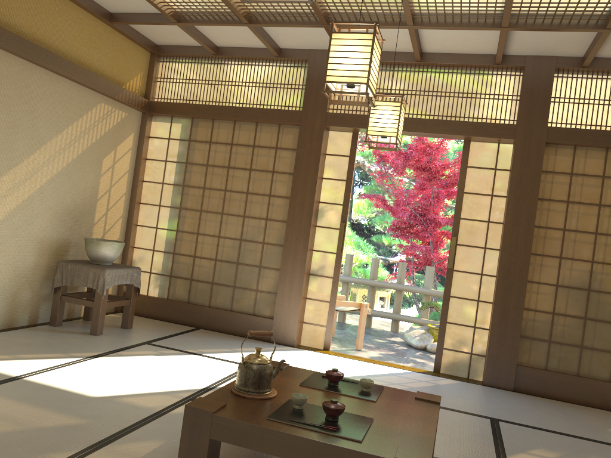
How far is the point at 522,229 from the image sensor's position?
4.70 meters

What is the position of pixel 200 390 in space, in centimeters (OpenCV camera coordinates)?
(-70, 107, 349)

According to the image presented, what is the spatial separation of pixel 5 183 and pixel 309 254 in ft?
9.03

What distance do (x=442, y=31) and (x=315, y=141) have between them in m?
1.55

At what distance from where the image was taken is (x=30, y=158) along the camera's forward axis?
4.49 meters

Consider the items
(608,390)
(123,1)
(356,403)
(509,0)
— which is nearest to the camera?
(356,403)

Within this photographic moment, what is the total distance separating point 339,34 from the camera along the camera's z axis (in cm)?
255

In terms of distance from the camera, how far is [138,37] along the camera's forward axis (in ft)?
18.2

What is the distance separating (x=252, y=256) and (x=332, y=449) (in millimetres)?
3621

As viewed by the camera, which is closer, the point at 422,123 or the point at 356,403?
the point at 356,403

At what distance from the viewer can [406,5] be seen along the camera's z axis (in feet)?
12.8

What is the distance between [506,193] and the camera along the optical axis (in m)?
4.93

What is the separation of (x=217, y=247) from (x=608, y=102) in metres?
3.95

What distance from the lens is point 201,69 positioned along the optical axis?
19.1 feet

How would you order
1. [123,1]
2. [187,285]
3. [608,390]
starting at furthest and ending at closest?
[187,285] > [123,1] > [608,390]

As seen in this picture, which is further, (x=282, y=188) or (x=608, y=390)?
(x=282, y=188)

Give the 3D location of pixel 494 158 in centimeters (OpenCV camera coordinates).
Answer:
(179, -67, 499)

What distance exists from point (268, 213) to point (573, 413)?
10.7 ft

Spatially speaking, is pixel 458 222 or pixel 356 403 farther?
pixel 458 222

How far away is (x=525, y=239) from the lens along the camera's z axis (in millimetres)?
4690

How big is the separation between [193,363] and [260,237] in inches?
67.9

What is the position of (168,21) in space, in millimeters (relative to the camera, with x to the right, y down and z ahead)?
(-1273, -1927, 4919)

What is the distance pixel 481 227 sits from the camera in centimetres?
500
